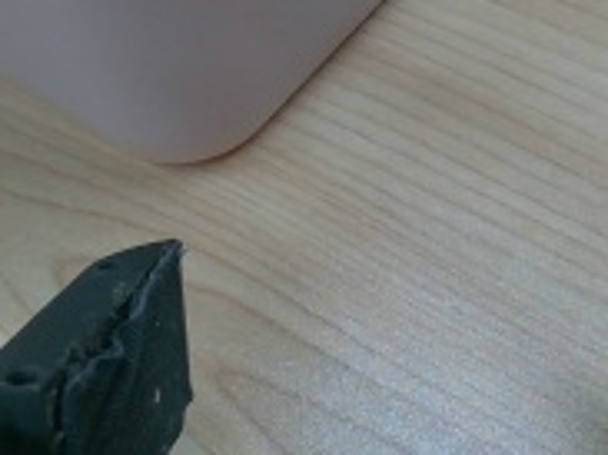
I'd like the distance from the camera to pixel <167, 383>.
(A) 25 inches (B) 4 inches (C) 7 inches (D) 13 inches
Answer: B
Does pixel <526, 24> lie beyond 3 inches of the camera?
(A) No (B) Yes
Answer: B
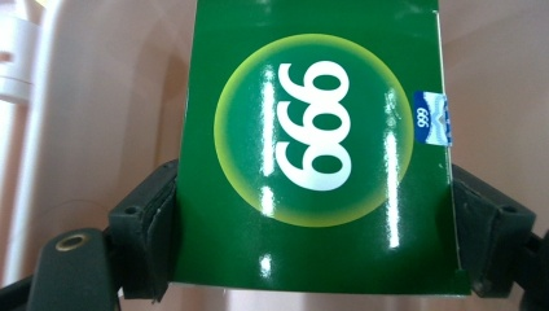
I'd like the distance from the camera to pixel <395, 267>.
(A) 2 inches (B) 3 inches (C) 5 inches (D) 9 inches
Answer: B
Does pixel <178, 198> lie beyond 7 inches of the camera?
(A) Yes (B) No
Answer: B
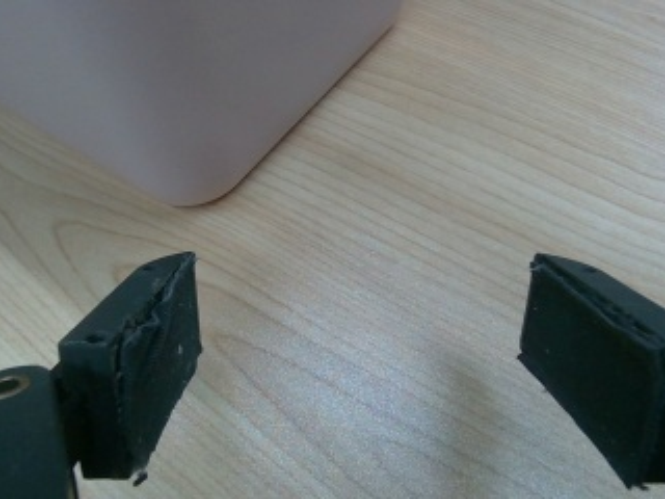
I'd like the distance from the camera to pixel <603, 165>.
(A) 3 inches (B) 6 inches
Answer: B
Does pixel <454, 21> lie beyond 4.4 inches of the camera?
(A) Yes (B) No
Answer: A
